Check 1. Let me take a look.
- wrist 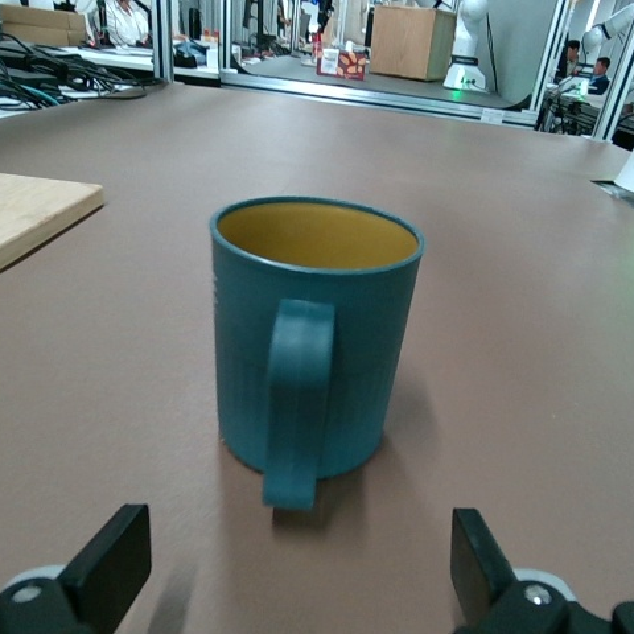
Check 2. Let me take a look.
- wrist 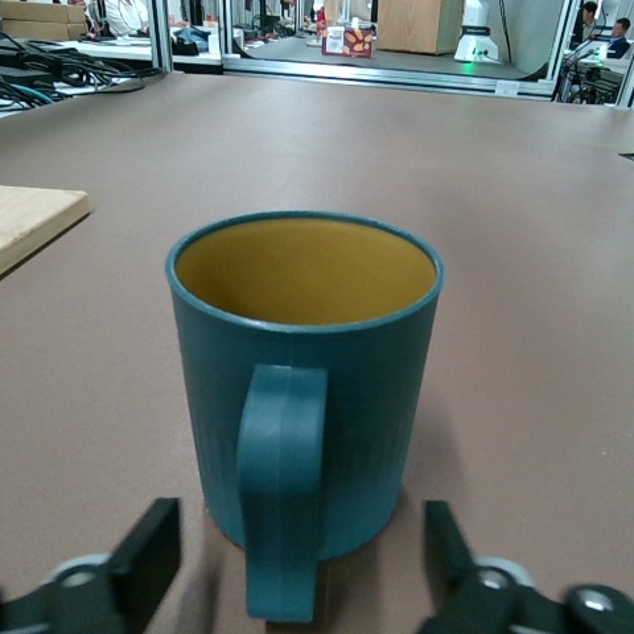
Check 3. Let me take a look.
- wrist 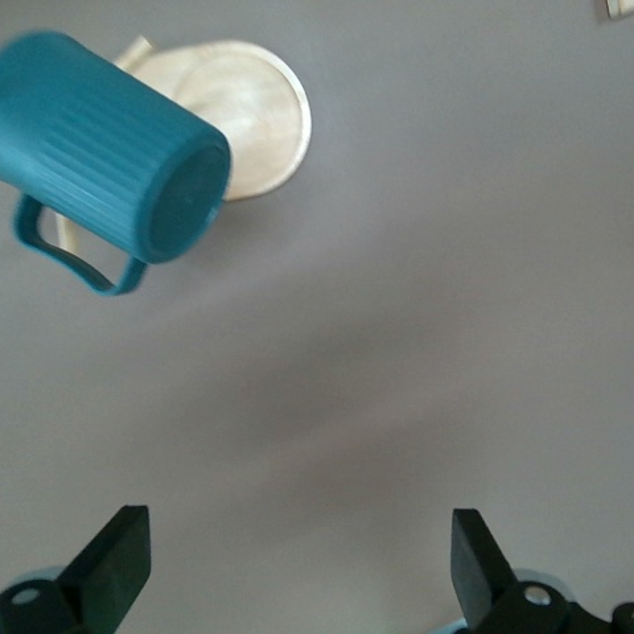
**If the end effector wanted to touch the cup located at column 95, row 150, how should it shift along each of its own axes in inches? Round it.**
left: 4 in / up: 5 in / forward: 3 in

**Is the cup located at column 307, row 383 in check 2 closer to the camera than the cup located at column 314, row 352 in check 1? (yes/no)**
yes

